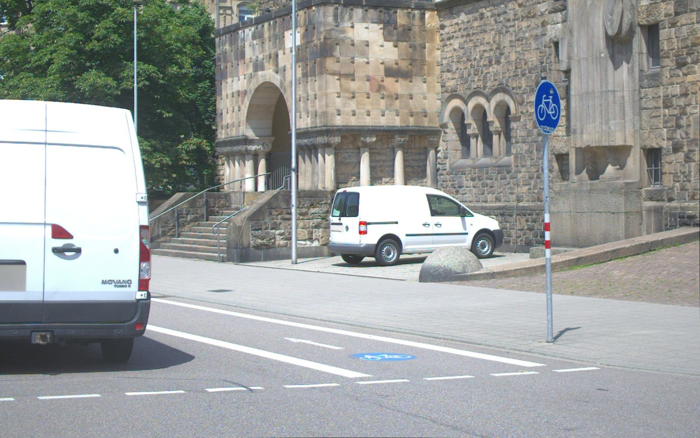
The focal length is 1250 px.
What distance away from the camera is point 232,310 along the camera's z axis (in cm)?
1995

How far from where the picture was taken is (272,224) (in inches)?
1263

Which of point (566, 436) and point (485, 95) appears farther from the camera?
point (485, 95)

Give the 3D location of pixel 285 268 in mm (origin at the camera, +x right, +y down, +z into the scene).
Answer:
(-1484, 1260, 29648)

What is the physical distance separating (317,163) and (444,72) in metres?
4.34

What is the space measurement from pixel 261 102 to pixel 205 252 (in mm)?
5071

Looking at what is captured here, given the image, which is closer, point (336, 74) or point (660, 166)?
point (660, 166)

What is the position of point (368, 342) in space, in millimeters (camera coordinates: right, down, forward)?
(247, 1531, 15085)

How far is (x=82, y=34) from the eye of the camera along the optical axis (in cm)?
4446

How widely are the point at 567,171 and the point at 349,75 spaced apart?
21.3ft

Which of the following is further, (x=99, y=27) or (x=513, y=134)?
(x=99, y=27)

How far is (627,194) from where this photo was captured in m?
27.5

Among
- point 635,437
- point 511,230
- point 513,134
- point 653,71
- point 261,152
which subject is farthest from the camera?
point 261,152

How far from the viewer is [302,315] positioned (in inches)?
737

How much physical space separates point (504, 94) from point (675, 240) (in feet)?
28.0

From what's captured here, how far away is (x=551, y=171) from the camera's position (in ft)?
101

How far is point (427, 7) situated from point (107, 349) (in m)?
23.8

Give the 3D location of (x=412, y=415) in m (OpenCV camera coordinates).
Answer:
(0.51, 1.54, 9.67)

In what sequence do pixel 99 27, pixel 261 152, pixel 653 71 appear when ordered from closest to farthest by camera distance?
pixel 653 71 → pixel 261 152 → pixel 99 27

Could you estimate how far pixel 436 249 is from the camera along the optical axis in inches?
1143

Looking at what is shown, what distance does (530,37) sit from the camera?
31.4 m

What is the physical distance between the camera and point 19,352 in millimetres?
11455

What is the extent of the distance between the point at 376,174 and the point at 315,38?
403 centimetres
